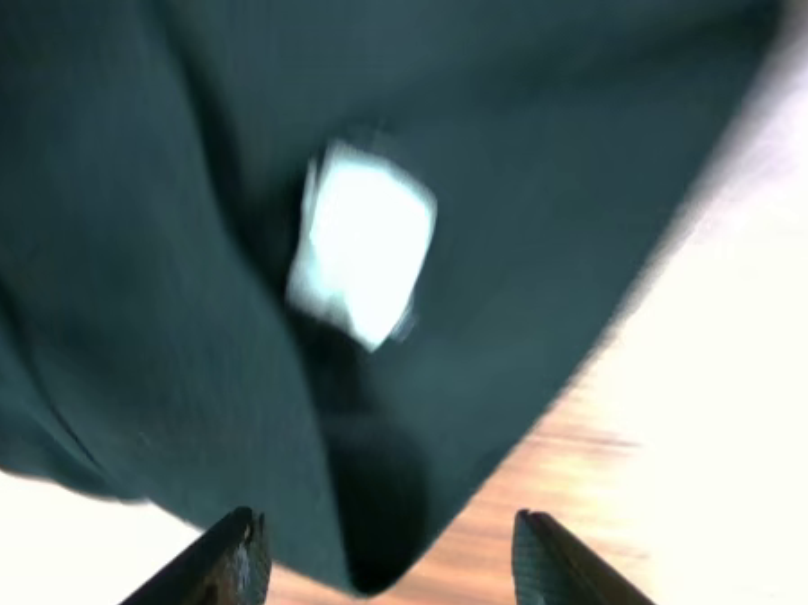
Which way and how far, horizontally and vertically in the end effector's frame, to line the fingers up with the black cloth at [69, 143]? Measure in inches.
left 3.3 in, up 2.0 in
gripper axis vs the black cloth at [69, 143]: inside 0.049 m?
no
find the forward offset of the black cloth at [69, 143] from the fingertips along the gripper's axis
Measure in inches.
3.2 in
